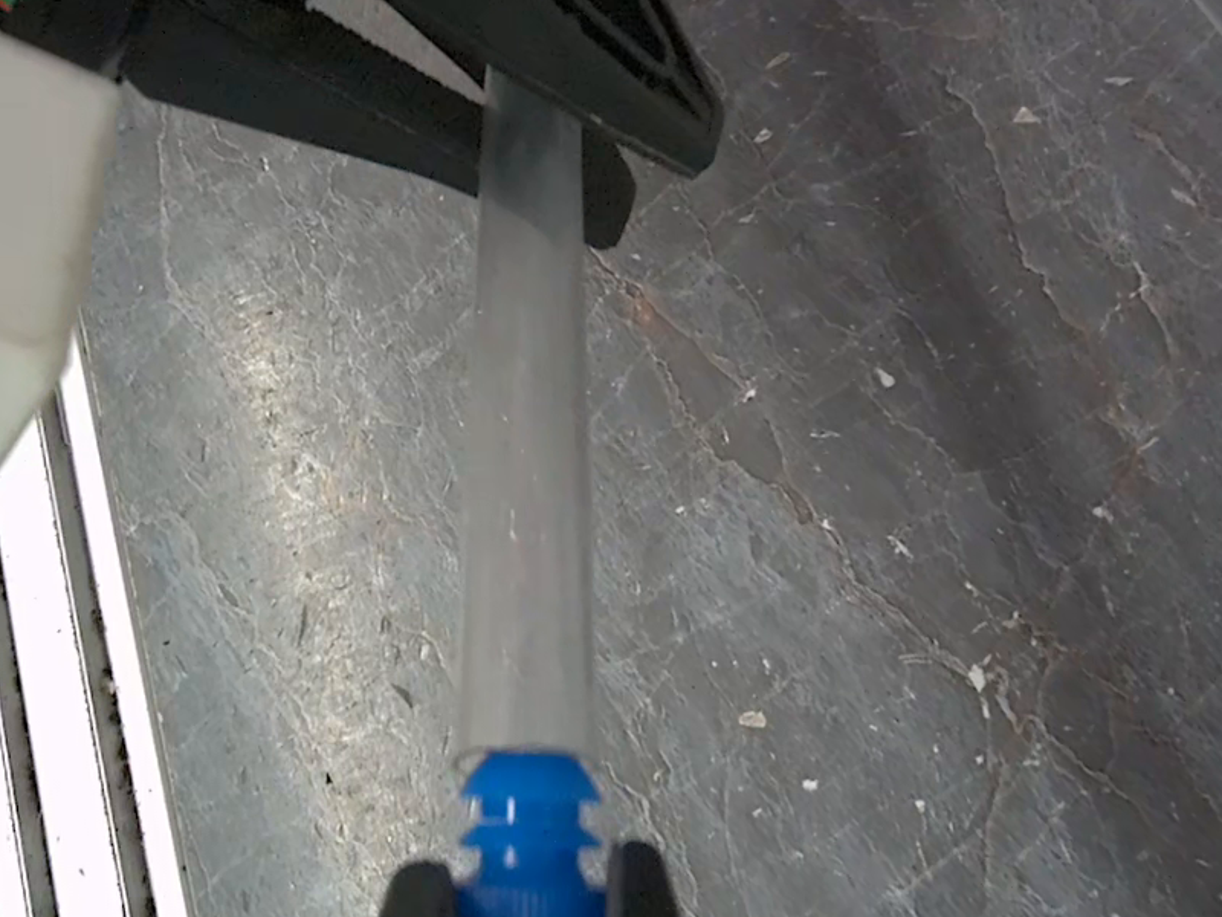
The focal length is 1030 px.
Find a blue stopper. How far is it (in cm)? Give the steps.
Position in the image: (524, 902)
Edge pixels: (460, 890), (599, 890)
Size in the image = 599 - 460 = 139 px
Physical size ≈ 1.2 cm
Depth = focal length * physical size / size in the image = 1030 * 1.2 / 139 = 8.9 cm
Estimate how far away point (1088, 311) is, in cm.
26.1
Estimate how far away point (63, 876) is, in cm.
29.4
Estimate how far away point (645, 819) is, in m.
0.260
